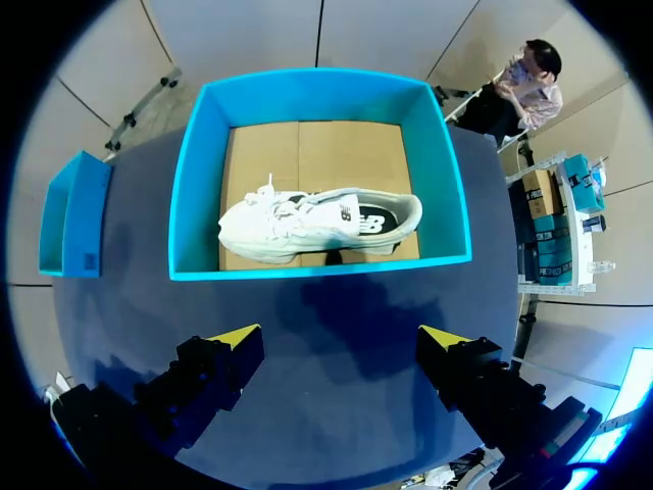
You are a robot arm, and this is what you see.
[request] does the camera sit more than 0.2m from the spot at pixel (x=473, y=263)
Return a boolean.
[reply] true
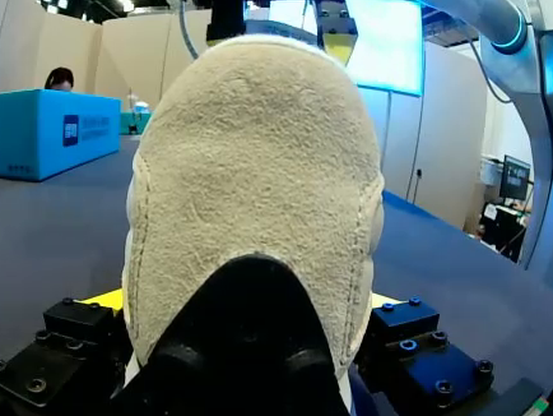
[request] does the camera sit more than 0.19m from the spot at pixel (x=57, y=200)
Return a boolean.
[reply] true
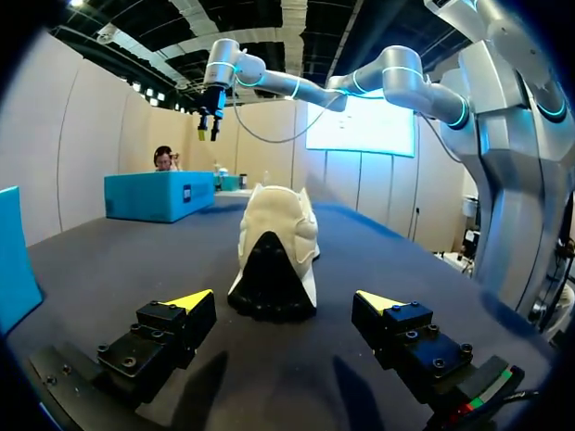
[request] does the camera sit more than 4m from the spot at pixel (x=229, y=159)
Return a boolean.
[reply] false
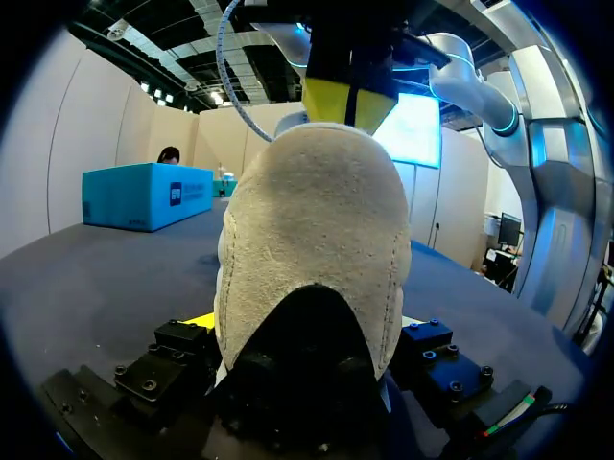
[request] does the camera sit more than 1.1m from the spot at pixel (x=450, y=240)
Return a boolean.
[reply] true
